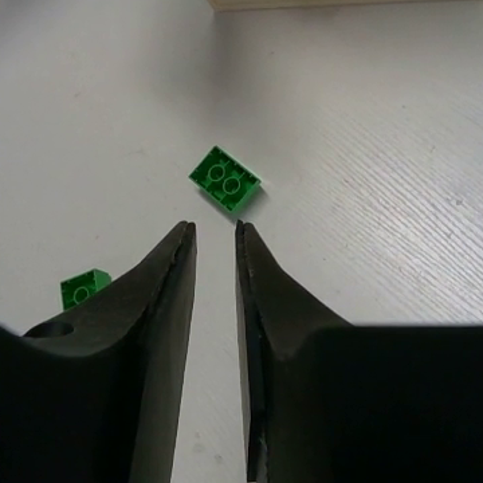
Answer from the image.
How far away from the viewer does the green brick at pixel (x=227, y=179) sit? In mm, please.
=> Somewhere near 381 mm.
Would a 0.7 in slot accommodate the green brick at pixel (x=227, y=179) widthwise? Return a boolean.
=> false
